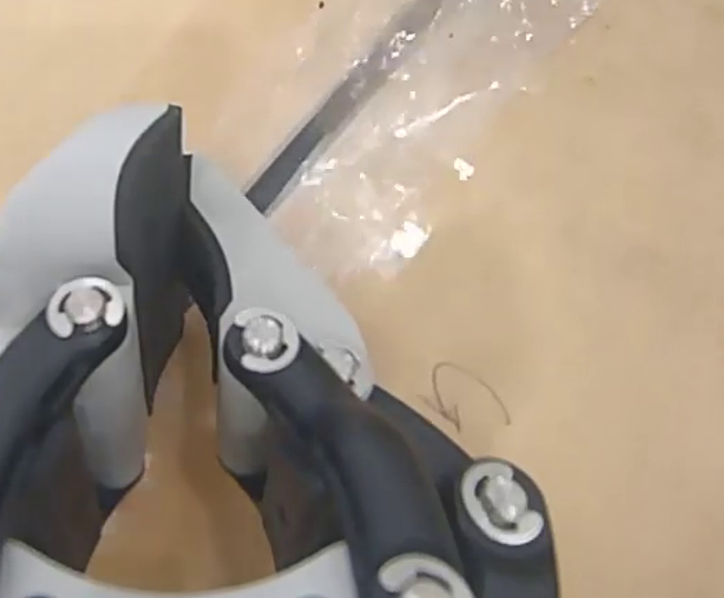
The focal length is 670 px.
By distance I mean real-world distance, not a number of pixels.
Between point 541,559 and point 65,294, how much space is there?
6.3 centimetres

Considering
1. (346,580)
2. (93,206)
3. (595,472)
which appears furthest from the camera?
(595,472)

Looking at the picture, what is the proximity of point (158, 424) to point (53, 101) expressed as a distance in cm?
7.2

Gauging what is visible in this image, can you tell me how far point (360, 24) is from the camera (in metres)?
0.144

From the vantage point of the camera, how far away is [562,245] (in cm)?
14.6

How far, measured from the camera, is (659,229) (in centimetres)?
15.0

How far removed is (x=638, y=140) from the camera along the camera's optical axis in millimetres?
152

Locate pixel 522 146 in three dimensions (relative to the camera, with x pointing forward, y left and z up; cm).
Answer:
(14.7, -3.3, 3.2)

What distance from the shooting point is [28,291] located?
0.088 metres

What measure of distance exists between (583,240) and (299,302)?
7.3 cm

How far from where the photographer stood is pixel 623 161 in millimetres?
150

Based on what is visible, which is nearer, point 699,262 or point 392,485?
point 392,485

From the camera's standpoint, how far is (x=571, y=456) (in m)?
0.141

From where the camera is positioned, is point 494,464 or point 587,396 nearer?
point 494,464

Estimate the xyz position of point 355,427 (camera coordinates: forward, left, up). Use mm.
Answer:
(83, 1, -15)

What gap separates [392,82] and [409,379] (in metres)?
0.061

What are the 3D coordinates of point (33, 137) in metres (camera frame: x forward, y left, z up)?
(0.130, 0.070, 0.034)

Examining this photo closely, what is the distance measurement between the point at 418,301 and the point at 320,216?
25 millimetres

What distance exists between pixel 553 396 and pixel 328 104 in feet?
0.233

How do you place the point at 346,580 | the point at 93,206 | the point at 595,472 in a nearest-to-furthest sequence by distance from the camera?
1. the point at 346,580
2. the point at 93,206
3. the point at 595,472

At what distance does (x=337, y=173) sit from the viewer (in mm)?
139

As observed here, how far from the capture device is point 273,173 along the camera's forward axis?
136 mm

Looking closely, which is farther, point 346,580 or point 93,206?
point 93,206
